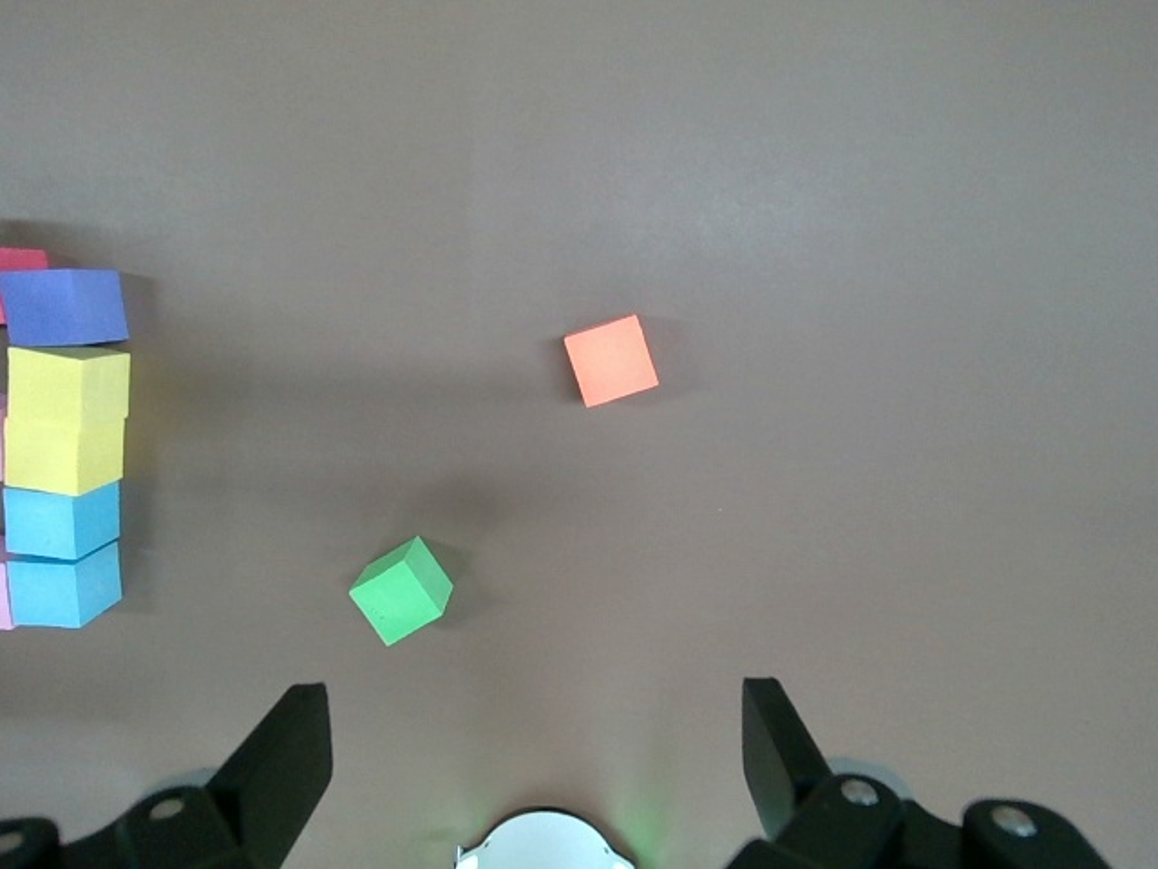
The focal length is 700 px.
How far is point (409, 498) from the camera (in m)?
0.656
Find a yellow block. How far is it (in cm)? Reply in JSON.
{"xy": [62, 460], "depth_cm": 58.8}
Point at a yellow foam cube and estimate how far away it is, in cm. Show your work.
Position in the image: (75, 388)
Endpoints: (69, 348), (69, 426)
Span in the image = 426 - 348 = 78 px
True span ≈ 6.5 cm
Depth = focal length * true span / span in the image = 700 * 6.5 / 78 = 58.3 cm
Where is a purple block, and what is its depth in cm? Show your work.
Position in the image: (55, 306)
Endpoints: (61, 270), (66, 344)
Span in the image = sqrt((66 - 61)^2 + (344 - 270)^2) = 74 px
True span ≈ 5.9 cm
Depth = focal length * true span / span in the image = 700 * 5.9 / 74 = 55.8 cm
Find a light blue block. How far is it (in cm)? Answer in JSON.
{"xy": [49, 525], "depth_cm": 60.5}
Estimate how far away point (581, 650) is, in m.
0.691
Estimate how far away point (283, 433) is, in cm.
64.2
